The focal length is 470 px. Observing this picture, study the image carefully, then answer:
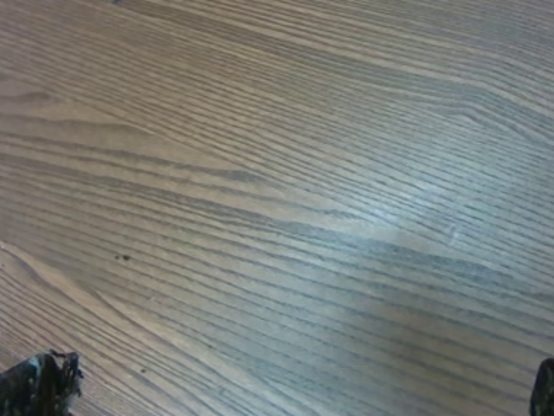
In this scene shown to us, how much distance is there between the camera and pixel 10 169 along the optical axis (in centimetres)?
38.1

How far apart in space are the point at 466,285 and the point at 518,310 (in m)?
0.03

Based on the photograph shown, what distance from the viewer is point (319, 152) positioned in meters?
0.31

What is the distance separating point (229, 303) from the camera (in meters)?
0.32

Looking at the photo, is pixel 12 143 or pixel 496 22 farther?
pixel 12 143

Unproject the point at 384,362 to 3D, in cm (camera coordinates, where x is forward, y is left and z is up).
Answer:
(28.6, -6.6, -9.5)

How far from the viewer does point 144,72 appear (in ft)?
1.16

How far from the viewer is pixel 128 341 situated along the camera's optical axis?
1.109ft

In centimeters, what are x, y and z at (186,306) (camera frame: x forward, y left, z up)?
(32.8, 6.1, -6.7)

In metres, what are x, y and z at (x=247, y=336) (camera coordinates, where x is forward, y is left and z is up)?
(0.313, 0.019, -0.085)

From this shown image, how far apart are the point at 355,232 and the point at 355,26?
137mm

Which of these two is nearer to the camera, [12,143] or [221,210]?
[221,210]

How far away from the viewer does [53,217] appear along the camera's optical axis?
36.6cm

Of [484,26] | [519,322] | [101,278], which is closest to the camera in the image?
[519,322]

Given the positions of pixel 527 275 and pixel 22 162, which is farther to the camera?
pixel 22 162

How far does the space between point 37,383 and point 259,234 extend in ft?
0.77

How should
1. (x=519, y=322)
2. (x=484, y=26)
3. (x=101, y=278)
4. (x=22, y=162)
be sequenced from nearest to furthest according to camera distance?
(x=519, y=322), (x=484, y=26), (x=101, y=278), (x=22, y=162)

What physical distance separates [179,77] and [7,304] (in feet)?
0.71

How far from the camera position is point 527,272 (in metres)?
0.27

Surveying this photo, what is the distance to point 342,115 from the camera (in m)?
0.31

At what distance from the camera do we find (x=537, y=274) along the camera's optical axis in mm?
266

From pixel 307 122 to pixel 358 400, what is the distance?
0.18 m

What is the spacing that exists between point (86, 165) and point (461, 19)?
0.28 m
